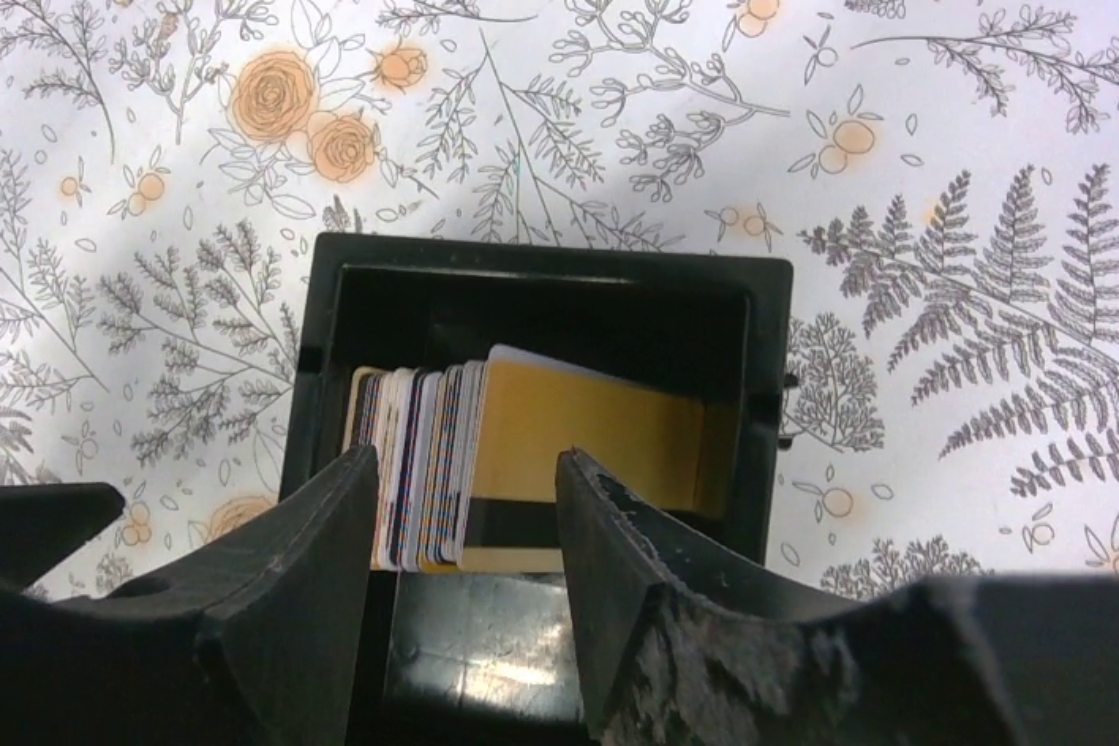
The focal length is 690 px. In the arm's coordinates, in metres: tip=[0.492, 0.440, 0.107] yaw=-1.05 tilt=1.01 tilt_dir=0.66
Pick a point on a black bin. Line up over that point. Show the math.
Black bin: pixel (666, 320)
Spot straight below the gripper: (488, 458)
Gap right in the image ≈ 0.045 m
Gap up in the image ≈ 0.036 m
Image right, in the arm's axes = (cos(yaw), sin(yaw)) = (cos(-1.05), sin(-1.05)) = (0.498, -0.867)
Image up, in the arm's axes = (-sin(yaw), cos(yaw)) = (0.867, 0.498)
Move = gap right * image right + gap up * image up = 0.045 * (0.498, -0.867) + 0.036 * (0.867, 0.498) = (0.054, -0.021) m
Goal = tip + move = (0.492, 0.440) + (0.054, -0.021) = (0.546, 0.419) m
Distance to move = sqrt(0.054^2 + (-0.021)^2) = 0.058 m
Lined up to begin with (within 0.02 m)? 0.058 >= 0.02, so no
